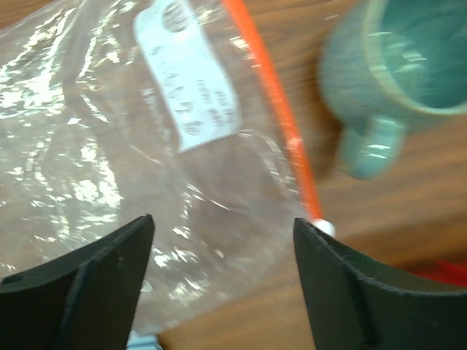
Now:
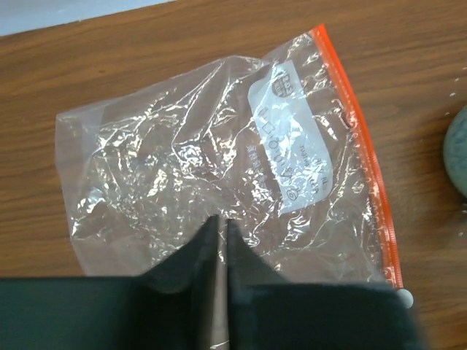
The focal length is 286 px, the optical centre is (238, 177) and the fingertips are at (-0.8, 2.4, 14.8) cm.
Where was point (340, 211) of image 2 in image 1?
[249, 145]
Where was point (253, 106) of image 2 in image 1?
[141, 40]
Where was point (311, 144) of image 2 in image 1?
[210, 77]
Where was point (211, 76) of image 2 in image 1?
[81, 4]
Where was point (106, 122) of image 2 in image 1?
out of view
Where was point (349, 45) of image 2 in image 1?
out of view
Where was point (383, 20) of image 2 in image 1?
out of view
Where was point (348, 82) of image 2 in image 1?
[245, 11]
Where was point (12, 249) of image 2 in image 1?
out of view
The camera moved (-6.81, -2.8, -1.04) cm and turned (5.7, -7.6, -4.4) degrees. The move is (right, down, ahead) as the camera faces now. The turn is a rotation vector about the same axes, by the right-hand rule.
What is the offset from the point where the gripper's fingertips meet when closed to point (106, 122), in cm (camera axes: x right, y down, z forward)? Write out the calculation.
In image 1: out of view, so can't triangulate
Depth by eye ~ 27.9 cm
Right of the camera ~ -13.0 cm
Down from the camera ~ -5.5 cm
From the fingertips = (right, down, depth) - fingertips = (-13.0, -5.5, 27.9) - (-0.8, 2.4, 14.8) = (-12.2, -7.9, 13.1) cm
If I closed now, would that point be between the fingertips? no
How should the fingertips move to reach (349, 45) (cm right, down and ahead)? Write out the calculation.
In image 1: out of view, so can't triangulate
Depth by eye ~ 26.6 cm
Right of the camera ~ 10.5 cm
Down from the camera ~ -12.4 cm
From the fingertips = (right, down, depth) - fingertips = (10.5, -12.4, 26.6) - (-0.8, 2.4, 14.8) = (11.3, -14.8, 11.8) cm
If I closed now, would that point be between the fingertips? no
